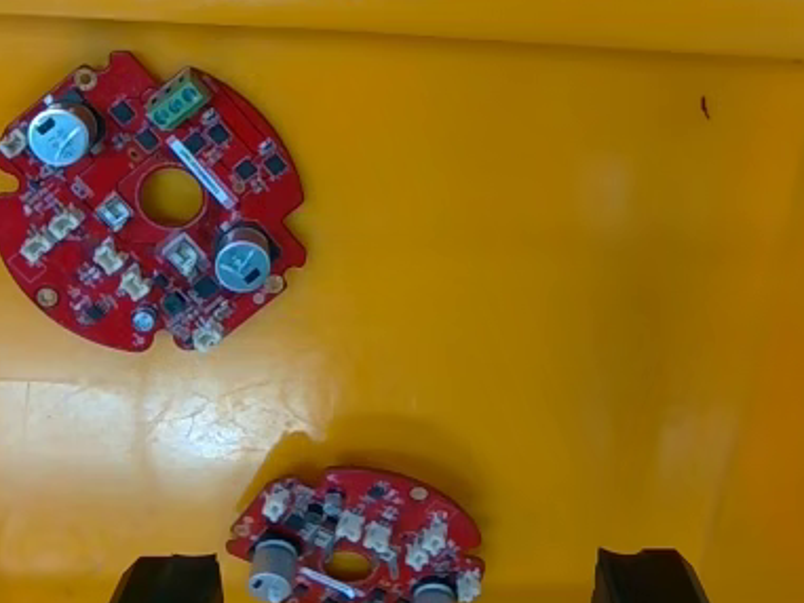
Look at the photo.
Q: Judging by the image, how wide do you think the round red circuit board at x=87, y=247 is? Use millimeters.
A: 92 mm wide.
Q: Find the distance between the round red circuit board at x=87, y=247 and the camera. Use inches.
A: 9.9 in, roughly.
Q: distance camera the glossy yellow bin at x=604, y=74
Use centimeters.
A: About 25.1 cm from the camera.
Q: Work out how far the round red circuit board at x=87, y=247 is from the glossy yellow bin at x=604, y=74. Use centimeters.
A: ~16.6 cm
